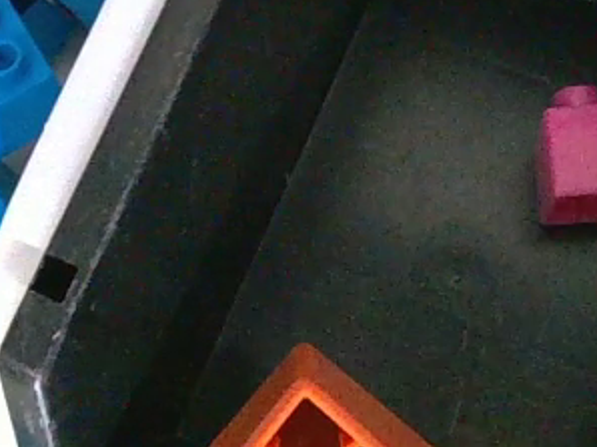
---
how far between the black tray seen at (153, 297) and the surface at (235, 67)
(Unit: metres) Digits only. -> 0.048
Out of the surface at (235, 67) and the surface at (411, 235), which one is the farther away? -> surface at (411, 235)
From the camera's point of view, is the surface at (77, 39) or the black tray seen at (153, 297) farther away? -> surface at (77, 39)
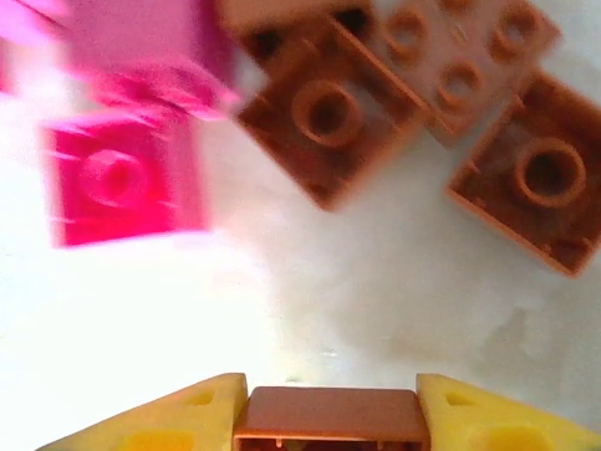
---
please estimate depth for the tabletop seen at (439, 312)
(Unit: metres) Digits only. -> 0.123
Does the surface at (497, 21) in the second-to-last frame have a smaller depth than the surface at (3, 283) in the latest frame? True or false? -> false
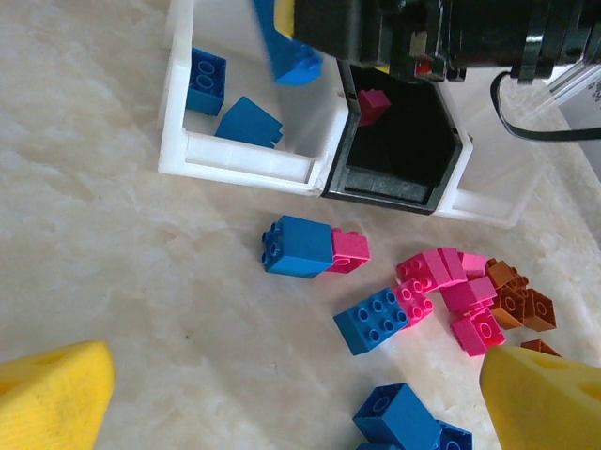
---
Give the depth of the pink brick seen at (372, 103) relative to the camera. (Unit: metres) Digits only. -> 0.363
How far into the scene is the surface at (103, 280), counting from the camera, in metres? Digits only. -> 0.215
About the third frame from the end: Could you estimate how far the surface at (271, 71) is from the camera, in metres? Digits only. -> 0.167
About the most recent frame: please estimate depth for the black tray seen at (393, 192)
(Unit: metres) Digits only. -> 0.316
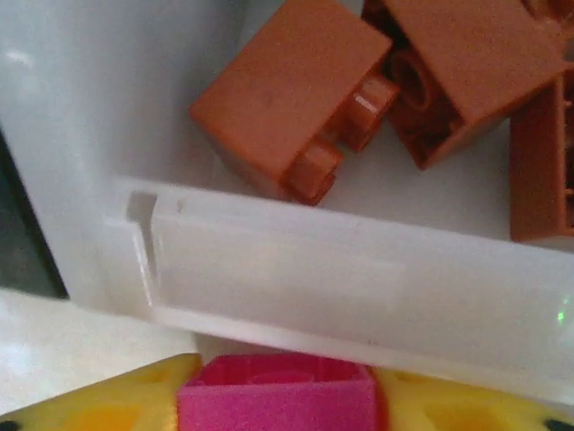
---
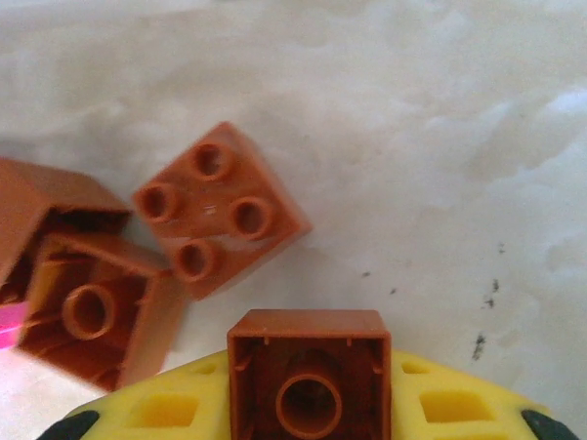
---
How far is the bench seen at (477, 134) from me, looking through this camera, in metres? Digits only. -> 0.097
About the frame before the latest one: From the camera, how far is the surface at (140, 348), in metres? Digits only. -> 0.102
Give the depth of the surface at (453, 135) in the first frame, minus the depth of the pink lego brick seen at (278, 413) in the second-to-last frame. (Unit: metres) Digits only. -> 0.130
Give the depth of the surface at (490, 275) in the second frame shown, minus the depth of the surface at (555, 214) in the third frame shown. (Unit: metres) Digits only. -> -0.397
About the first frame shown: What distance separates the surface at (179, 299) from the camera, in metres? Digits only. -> 0.168
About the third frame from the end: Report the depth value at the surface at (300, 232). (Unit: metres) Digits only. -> 0.256
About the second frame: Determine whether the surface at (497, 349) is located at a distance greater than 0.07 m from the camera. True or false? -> true
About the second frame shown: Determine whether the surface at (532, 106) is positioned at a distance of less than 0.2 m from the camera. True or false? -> true
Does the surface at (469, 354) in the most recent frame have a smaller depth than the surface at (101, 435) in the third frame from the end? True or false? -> true
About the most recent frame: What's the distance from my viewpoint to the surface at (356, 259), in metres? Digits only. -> 0.102
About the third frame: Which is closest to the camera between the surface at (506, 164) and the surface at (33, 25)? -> surface at (33, 25)
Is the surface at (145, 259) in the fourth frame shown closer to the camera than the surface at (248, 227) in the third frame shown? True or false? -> true
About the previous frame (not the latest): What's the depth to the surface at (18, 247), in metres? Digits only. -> 0.065
